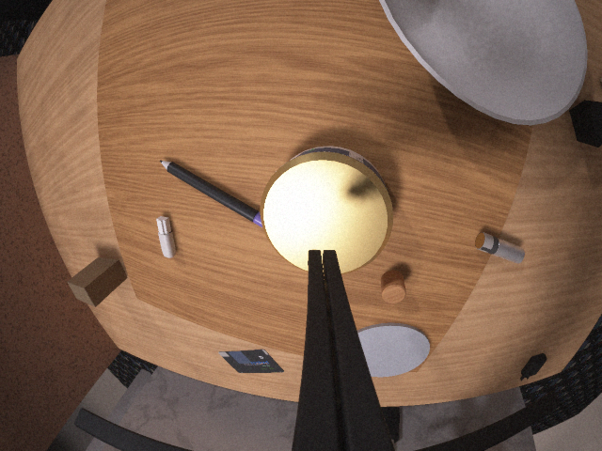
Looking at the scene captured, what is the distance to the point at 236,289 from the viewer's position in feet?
0.794

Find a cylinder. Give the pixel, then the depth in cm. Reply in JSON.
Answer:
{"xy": [392, 287], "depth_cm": 17.6}

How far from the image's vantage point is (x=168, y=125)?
0.179 meters

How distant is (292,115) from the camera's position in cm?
15.9

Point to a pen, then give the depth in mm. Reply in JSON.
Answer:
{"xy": [213, 192], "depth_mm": 187}

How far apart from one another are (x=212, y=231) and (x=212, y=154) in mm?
71

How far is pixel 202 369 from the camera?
0.361 meters

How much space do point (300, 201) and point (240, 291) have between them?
13.9 cm

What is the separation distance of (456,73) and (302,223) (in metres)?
0.137

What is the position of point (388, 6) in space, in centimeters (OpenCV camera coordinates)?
(4.6, -11.6, 8.9)

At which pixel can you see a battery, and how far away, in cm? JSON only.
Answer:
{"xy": [499, 247], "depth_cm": 15.0}

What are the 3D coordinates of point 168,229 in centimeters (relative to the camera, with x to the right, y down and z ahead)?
(-13.0, 0.4, 22.1)

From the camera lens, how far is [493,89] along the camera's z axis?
0.354ft

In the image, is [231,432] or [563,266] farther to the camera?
[231,432]

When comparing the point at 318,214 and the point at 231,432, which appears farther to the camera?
the point at 231,432

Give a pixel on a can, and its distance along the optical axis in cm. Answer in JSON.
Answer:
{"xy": [327, 208], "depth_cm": 14.5}

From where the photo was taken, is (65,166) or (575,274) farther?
(65,166)

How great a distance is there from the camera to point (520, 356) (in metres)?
0.211

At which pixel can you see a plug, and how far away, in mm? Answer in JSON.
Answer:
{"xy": [166, 237], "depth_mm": 218}

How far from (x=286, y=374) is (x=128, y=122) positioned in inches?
14.12

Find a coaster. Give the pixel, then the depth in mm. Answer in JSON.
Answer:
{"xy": [393, 348], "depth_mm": 229}

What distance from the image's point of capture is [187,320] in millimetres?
296

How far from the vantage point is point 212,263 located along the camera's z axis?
23.4cm
